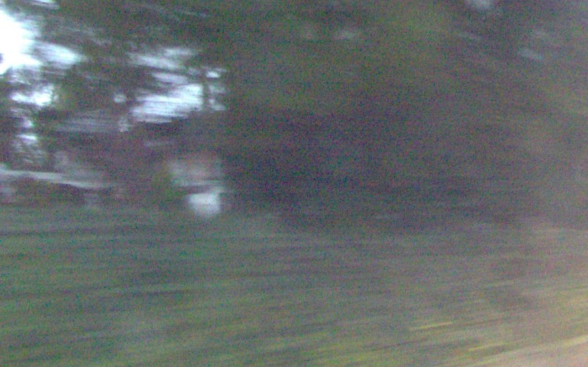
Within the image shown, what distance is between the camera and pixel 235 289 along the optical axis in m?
4.25

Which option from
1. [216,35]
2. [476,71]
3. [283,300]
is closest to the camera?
[216,35]

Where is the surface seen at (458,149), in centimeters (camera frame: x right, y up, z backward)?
(136, 28, -536)

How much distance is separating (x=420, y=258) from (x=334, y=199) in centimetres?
111

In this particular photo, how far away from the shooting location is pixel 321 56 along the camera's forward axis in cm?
375

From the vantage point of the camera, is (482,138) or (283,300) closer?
(283,300)

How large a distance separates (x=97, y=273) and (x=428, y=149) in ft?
9.01

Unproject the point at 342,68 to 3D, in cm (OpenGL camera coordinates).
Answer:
(31, 69, -417)

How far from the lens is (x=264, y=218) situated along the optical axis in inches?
179

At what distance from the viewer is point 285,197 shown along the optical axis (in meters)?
4.65

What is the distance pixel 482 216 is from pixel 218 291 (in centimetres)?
268

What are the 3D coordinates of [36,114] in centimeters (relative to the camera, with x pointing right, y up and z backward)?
(-362, 92, -985)

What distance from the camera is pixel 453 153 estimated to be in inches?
205

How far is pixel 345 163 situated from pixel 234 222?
111 cm

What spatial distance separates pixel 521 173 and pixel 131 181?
4028mm

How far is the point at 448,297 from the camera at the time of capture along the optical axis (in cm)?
553

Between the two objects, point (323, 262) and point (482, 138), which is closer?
point (323, 262)

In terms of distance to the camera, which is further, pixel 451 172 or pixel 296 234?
pixel 451 172

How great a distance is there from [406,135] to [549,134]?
4.71ft

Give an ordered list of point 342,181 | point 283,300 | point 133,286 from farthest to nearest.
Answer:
point 342,181 → point 283,300 → point 133,286

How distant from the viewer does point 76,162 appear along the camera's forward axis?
9727mm

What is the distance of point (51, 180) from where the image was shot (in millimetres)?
9770

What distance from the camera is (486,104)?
5.20m
